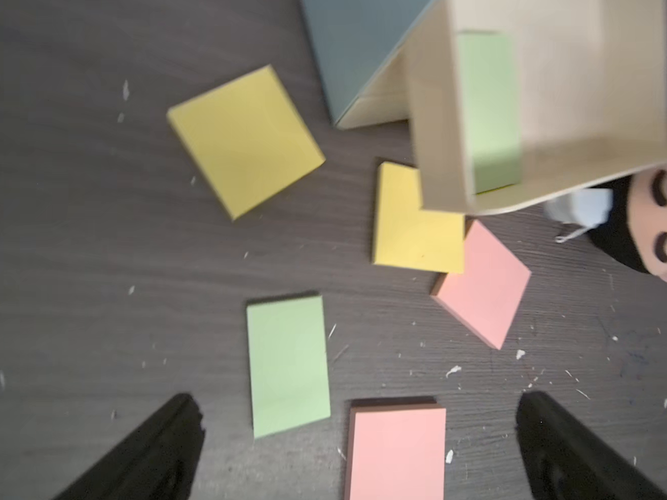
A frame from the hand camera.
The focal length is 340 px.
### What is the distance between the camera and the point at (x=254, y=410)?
about 0.231 meters

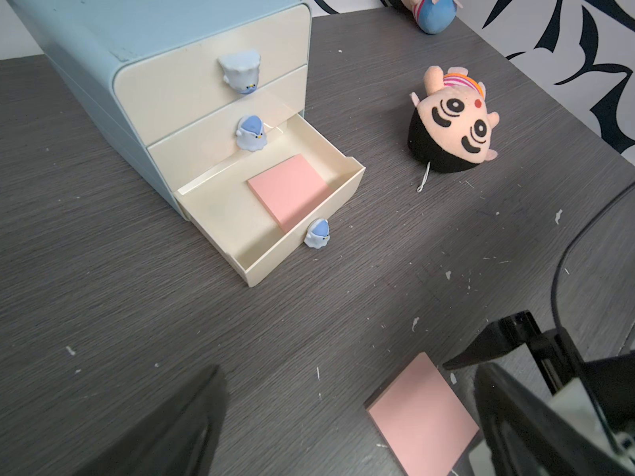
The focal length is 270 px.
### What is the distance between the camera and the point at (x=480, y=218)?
about 0.354 meters

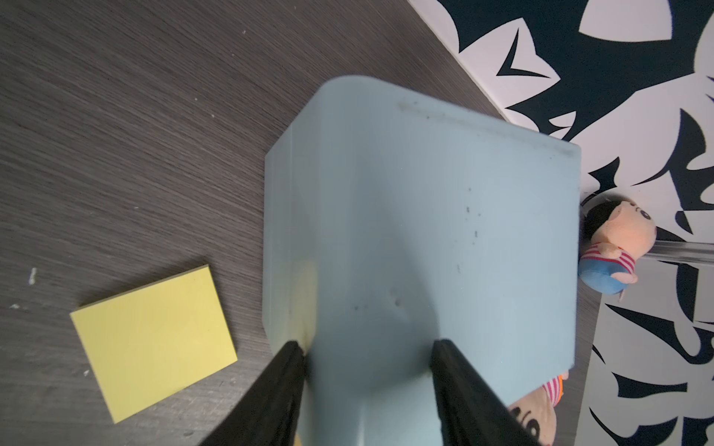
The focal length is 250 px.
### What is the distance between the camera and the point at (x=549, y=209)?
about 0.133 meters

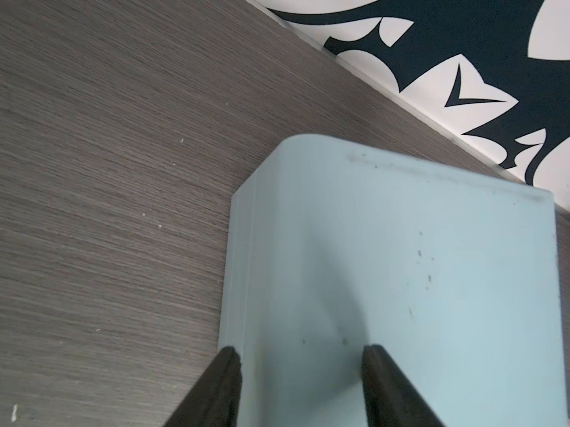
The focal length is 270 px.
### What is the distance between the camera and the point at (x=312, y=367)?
about 0.087 meters

